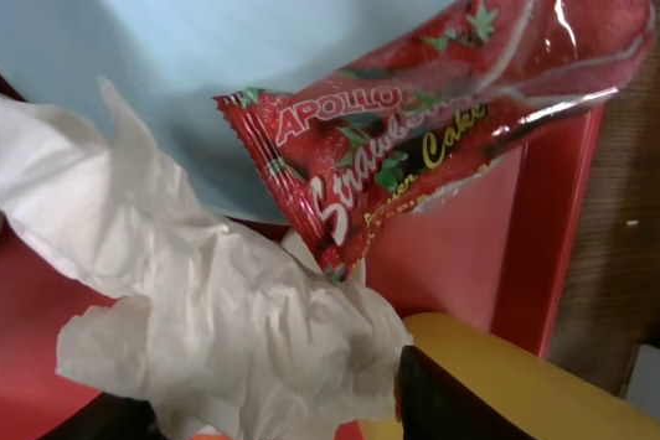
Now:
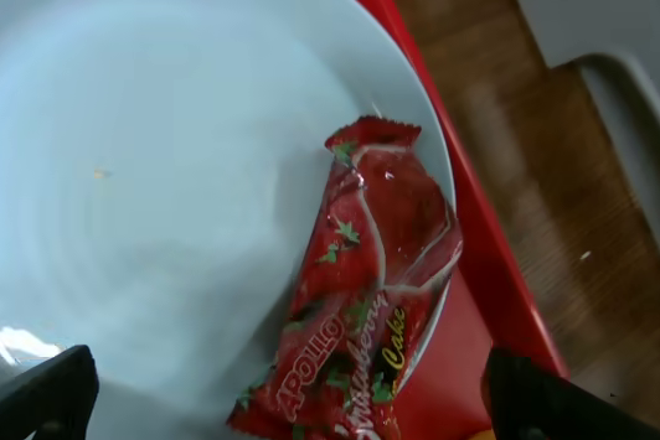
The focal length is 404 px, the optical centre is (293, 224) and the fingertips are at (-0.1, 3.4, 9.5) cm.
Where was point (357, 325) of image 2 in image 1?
[414, 109]
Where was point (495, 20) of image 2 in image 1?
out of view
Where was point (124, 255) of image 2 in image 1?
out of view
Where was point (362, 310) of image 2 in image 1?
[433, 100]
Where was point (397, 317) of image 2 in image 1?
[472, 113]
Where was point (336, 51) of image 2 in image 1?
out of view
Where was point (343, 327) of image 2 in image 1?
[399, 101]
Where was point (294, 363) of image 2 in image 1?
[322, 97]
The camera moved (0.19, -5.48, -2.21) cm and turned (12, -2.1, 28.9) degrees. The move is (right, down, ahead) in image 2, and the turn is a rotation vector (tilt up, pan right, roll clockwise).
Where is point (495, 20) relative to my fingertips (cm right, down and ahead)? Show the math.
Match in image 1: out of view, so can't triangulate
Depth by eye ≈ 19.4 cm
Right of the camera ≈ 9.9 cm
Down from the camera ≈ -9.9 cm
Offset = (right, down, depth) - fingertips = (9.9, -9.9, 19.4) - (-0.1, 3.4, 9.5) = (10.0, -13.3, 9.9) cm
Between the fingers? no
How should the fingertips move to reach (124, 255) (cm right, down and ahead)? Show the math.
Match in image 1: out of view, so can't triangulate
Depth by eye ≈ 13.6 cm
Right of the camera = (x - centre x) · depth / focal length = (124 - 293) · 13.6 / 404 = -5.7 cm
Down from the camera = (y - centre y) · depth / focal length = (255 - 224) · 13.6 / 404 = 1.0 cm
Offset = (right, down, depth) - fingertips = (-5.7, 1.0, 13.6) - (-0.1, 3.4, 9.5) = (-5.6, -2.4, 4.1) cm
Between the fingers? no
